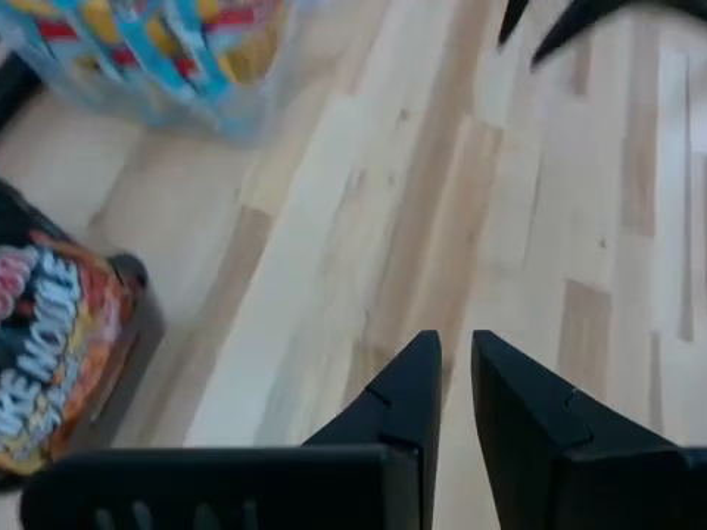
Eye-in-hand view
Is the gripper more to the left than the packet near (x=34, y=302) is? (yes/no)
no
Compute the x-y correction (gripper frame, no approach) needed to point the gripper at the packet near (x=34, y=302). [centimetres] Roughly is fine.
The gripper should go 20 centimetres to the left and 4 centimetres down.
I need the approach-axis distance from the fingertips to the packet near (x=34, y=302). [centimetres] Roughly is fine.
12 centimetres from the fingertips.
